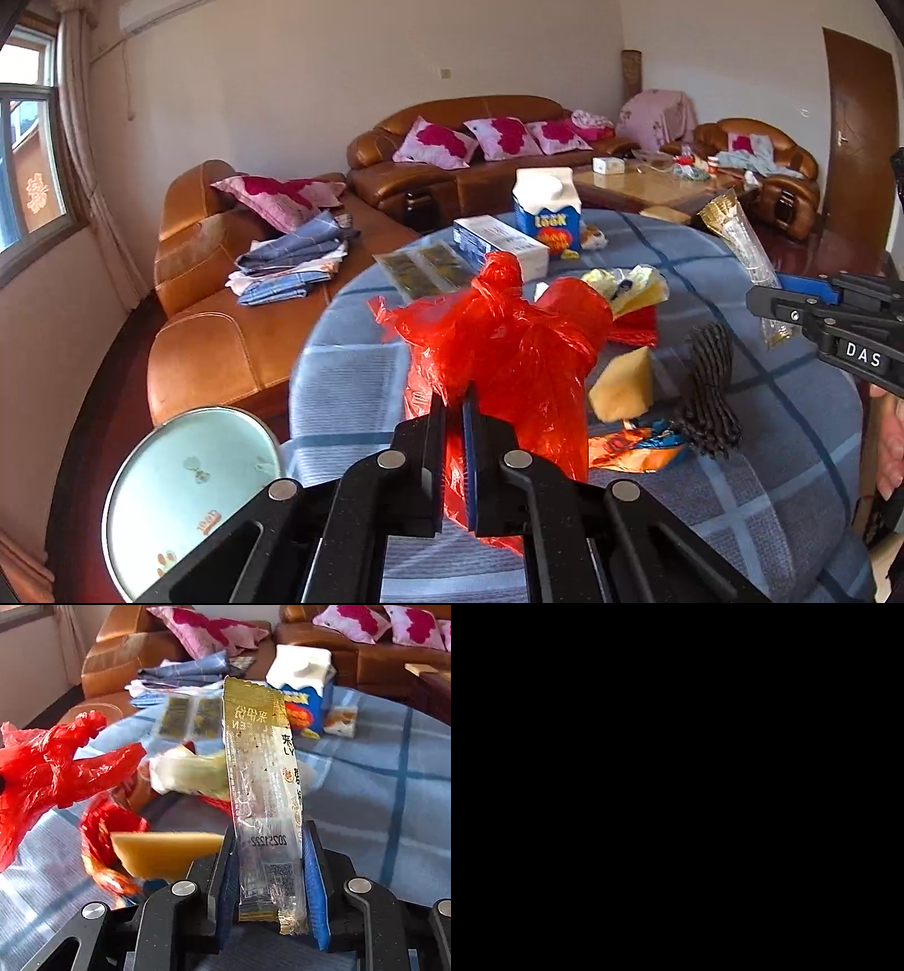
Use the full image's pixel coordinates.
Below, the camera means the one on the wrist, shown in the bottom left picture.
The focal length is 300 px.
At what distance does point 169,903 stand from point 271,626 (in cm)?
273.2

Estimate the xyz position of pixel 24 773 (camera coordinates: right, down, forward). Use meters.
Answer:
(-0.145, -0.006, 0.179)

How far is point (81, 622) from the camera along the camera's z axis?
233.8 cm

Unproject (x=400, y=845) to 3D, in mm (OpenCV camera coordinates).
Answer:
(142, 51, 214)

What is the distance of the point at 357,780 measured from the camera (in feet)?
0.948

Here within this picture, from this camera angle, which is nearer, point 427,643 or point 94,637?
point 427,643

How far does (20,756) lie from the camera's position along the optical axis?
18.2 centimetres

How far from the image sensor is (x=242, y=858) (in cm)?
11.2

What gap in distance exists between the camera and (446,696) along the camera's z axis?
0.896 metres

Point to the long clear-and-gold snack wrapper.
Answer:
(264, 778)

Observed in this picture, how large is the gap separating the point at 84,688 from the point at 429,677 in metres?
1.596

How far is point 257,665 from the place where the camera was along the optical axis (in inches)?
54.23

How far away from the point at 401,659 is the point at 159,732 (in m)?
1.812

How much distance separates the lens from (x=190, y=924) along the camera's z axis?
0.237 feet

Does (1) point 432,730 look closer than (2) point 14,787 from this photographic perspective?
No

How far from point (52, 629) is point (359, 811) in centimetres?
282.2

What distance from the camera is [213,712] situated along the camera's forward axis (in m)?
0.438

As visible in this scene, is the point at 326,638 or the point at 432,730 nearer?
the point at 432,730
